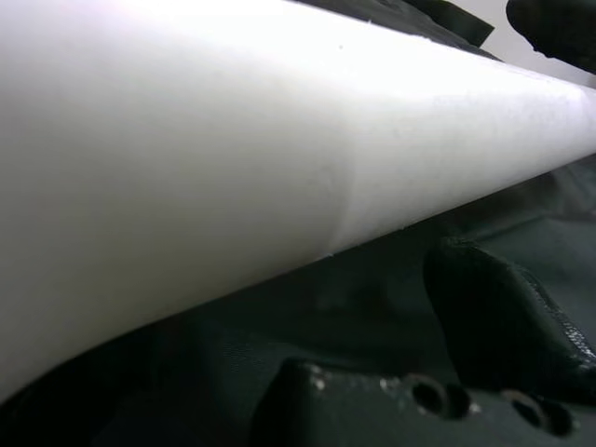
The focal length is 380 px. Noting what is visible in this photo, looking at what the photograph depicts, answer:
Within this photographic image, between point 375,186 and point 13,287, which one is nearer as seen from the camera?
point 13,287

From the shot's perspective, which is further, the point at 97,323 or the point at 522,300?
the point at 522,300

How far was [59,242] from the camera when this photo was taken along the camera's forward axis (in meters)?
0.037

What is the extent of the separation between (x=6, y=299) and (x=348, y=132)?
0.043 meters

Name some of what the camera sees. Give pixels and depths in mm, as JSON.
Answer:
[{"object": "leg", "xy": [233, 168], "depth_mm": 44}]

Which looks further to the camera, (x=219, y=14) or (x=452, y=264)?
(x=452, y=264)

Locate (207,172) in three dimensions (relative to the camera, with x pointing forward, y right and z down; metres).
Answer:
(0.042, -0.011, -0.005)

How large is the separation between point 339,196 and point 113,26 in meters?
0.034

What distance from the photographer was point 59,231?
3.6 cm

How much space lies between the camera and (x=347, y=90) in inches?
2.04

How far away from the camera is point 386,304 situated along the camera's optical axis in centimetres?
11.0

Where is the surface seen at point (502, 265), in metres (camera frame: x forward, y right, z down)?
(0.075, 0.039, 0.009)

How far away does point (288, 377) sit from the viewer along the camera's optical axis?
4.0 centimetres

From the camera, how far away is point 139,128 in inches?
1.49

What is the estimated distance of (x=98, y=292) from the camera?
0.138 ft

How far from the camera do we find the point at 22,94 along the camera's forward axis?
3.3 centimetres

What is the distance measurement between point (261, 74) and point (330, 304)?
0.074m
